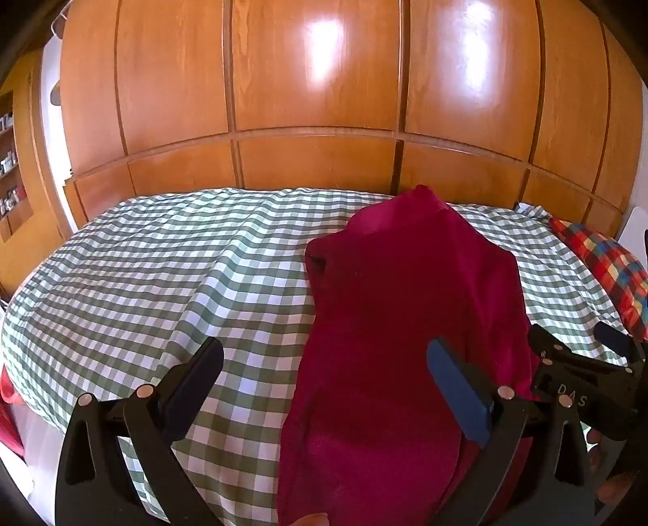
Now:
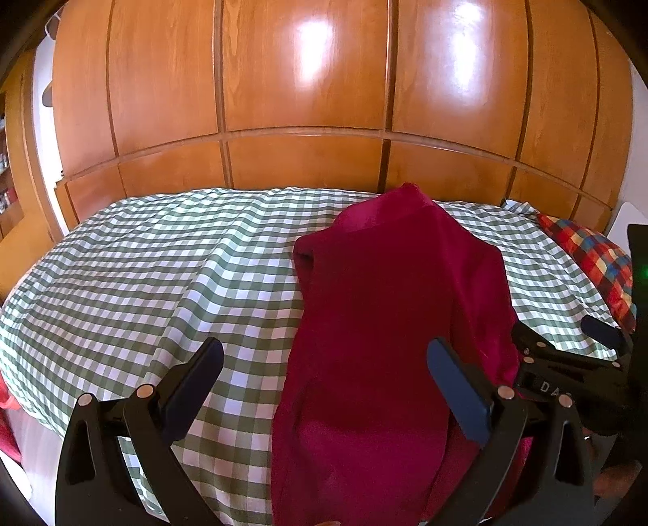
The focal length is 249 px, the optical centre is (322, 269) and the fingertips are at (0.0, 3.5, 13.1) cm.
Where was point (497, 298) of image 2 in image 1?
[511, 305]
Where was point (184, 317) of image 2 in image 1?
[192, 320]
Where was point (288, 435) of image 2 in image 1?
[295, 446]
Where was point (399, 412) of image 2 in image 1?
[412, 424]
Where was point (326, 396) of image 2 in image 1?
[337, 406]
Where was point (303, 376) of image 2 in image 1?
[313, 384]
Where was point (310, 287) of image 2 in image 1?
[322, 292]
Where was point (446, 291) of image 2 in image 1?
[462, 298]
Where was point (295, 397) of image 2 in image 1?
[304, 406]
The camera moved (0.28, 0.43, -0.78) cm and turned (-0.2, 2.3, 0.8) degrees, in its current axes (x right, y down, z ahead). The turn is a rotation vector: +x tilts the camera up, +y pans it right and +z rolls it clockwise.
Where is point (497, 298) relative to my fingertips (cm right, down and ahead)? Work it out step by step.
Same point in image 1: (511, 305)
Lens distortion: too large to triangulate
Depth ≈ 23.6 cm
Right of the camera ≈ 20.3 cm
Down from the camera ≈ 3.4 cm
Offset = (right, down, depth) - fingertips = (20.3, 3.4, 23.6) - (0.0, 3.5, 13.1) = (20.3, -0.1, 10.5) cm
Between the fingers? no
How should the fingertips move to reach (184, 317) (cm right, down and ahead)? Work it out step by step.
Same point in image 1: (192, 320)
Lens distortion: too large to triangulate
Depth ≈ 24.8 cm
Right of the camera ≈ -15.7 cm
Down from the camera ≈ 5.4 cm
Offset = (right, down, depth) - fingertips = (-15.7, 5.4, 24.8) - (0.0, 3.5, 13.1) = (-15.7, 1.9, 11.7) cm
Between the fingers? no
